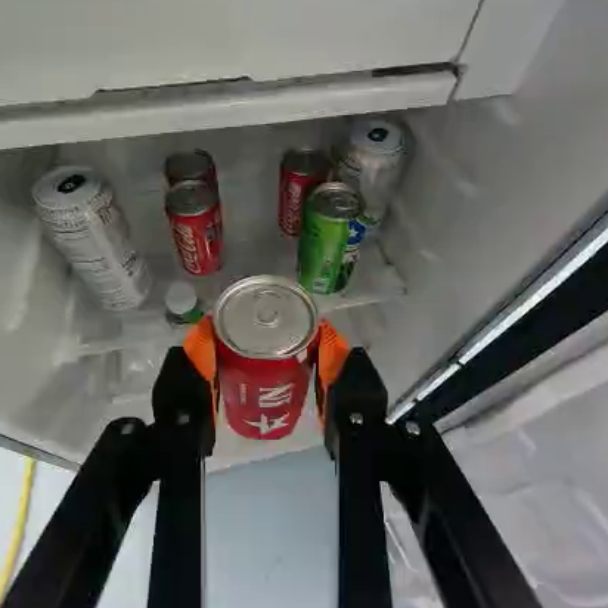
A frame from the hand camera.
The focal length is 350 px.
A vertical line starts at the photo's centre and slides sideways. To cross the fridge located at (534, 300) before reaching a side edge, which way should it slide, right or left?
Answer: Right.
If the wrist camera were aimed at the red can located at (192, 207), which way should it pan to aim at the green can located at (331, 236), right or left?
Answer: Right.
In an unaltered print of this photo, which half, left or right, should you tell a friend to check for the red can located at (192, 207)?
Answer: Left.
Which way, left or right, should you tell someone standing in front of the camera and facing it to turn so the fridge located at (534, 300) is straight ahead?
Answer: Left.
